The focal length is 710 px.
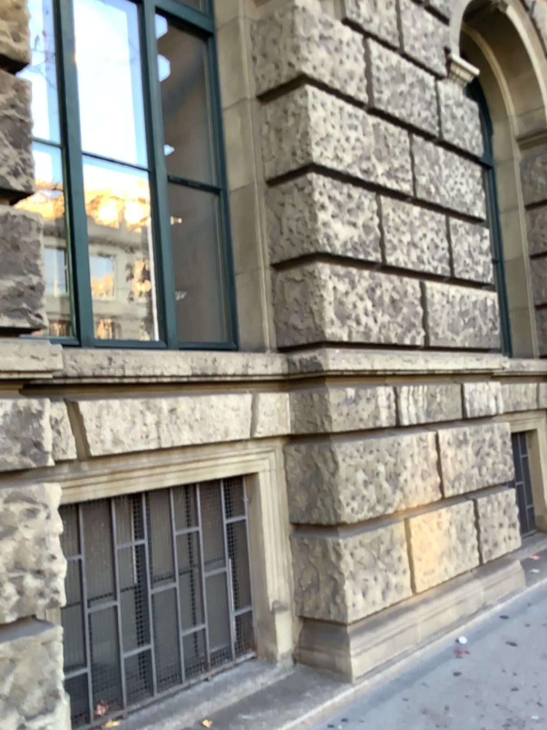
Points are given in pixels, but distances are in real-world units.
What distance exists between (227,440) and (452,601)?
6.42ft

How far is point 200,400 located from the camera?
3646mm

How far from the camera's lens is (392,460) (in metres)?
4.30

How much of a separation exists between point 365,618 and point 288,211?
2371mm

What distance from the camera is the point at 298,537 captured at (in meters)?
3.99

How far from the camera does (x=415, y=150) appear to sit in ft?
15.9

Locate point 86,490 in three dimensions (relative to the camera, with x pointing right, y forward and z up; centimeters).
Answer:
(-80, 303, -54)

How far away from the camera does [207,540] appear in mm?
3819

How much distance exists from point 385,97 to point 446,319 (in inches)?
60.3

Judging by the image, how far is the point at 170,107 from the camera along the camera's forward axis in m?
4.73

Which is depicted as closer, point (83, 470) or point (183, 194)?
point (83, 470)

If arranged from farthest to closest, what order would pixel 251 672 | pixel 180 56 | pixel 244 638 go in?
pixel 180 56
pixel 244 638
pixel 251 672

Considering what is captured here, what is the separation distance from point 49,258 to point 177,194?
2.27 meters

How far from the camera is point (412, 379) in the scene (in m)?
4.54

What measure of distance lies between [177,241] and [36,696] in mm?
3131

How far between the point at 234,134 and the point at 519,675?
3.44 metres

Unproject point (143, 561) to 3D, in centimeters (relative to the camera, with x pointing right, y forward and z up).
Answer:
(-63, 347, -96)

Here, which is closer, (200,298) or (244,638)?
(244,638)

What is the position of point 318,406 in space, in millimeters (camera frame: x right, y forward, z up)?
(261, 4097, -241)

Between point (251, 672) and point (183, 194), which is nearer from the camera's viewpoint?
point (251, 672)

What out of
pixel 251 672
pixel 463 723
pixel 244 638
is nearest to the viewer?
pixel 463 723

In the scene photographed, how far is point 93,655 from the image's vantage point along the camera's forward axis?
3.23 metres

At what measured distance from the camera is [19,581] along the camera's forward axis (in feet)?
8.08
